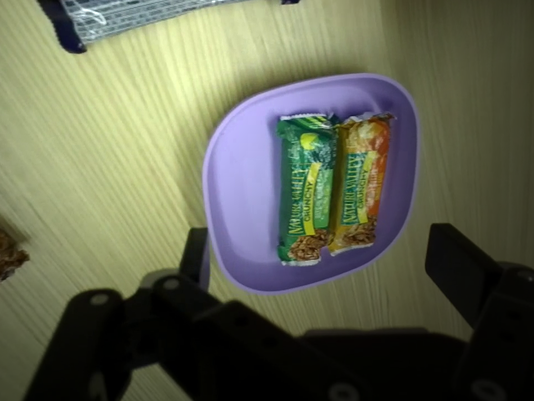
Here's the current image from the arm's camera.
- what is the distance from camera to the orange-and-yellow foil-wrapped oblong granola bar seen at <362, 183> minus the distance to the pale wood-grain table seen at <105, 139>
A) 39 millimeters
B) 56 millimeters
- B)
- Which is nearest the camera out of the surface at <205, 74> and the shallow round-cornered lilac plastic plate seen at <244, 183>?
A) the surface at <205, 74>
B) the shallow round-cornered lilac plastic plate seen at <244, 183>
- A)
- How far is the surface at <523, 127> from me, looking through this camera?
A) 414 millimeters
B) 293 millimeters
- A)
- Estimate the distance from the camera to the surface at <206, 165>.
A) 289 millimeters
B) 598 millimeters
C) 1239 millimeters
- A)
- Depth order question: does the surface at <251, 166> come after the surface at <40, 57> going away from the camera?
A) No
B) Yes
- B)
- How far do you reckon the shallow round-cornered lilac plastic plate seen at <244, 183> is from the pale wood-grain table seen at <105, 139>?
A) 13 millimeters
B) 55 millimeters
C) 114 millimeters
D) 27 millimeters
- C)
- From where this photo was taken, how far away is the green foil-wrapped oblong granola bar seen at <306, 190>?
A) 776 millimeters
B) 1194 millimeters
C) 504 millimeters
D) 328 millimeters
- D)
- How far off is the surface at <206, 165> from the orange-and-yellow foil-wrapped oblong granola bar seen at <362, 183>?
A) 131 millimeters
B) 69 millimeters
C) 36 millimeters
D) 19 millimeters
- A)
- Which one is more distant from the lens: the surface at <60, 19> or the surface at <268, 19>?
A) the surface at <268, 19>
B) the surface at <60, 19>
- A)
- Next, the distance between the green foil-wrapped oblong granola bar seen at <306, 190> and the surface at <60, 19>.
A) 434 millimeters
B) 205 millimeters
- B)
